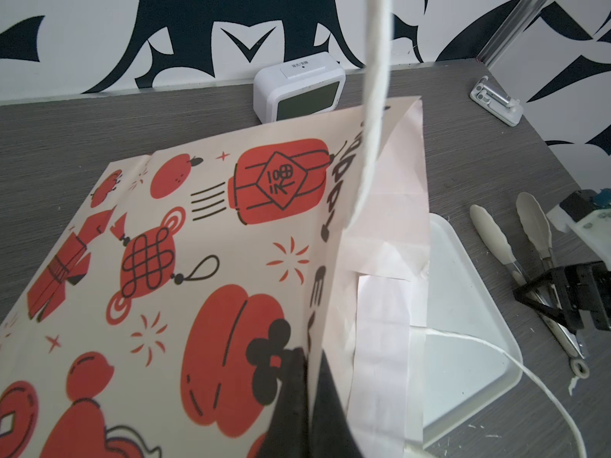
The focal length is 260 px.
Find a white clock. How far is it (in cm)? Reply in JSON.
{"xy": [297, 88], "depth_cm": 34.2}
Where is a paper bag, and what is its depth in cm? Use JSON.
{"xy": [167, 310], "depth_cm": 14.8}
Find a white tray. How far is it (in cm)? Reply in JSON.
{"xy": [470, 374], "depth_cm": 31.1}
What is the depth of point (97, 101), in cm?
35.7
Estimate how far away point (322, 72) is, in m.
0.36
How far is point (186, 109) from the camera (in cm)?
38.4
